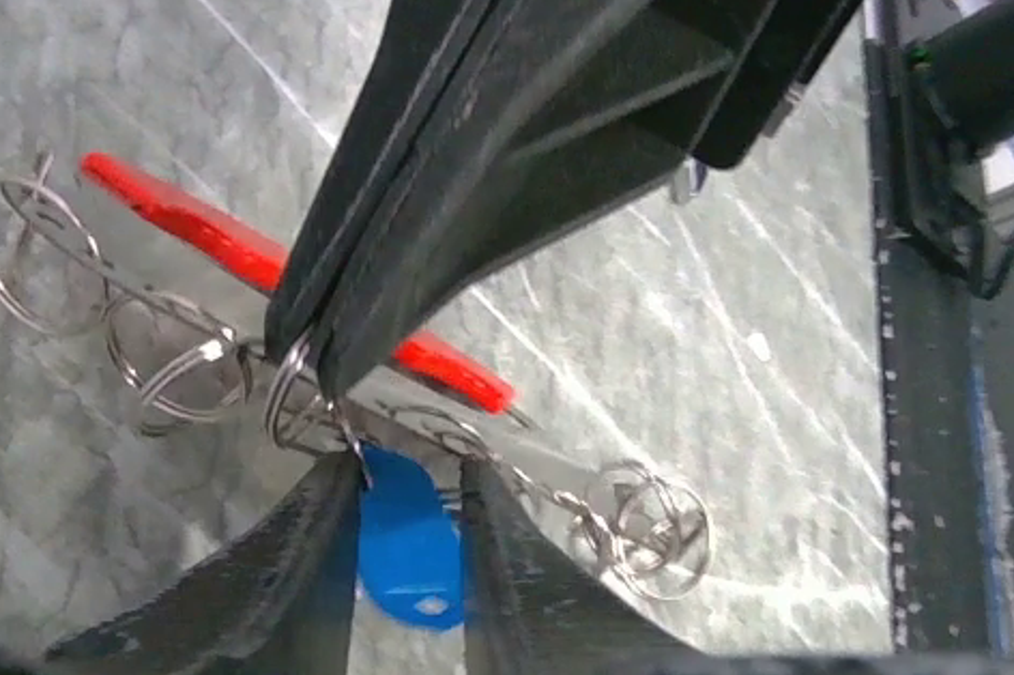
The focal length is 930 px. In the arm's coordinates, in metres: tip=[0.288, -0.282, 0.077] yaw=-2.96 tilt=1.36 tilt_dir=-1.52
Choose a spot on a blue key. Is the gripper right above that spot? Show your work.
Blue key: pixel (409, 551)
Spot straight below the gripper: (381, 488)
Error right in the picture ≈ 0.005 m
Error up in the picture ≈ -0.009 m
Picture right, in the arm's axes = (cos(yaw), sin(yaw)) = (cos(-2.96), sin(-2.96)) = (-0.984, -0.181)
Picture up, in the arm's axes = (-sin(yaw), cos(yaw)) = (0.181, -0.984)
Move = error right × picture right + error up × picture up = 0.005 × (-0.984, -0.181) + (-0.009) × (0.181, -0.984) = (-0.007, 0.008) m
New position = tip + move = (0.288, -0.282) + (-0.007, 0.008) = (0.281, -0.274) m
Length of the move = √((-0.007)² + 0.008²) = 0.011 m
Lined up (within 0.02 m)? 0.011 < 0.02, so yes
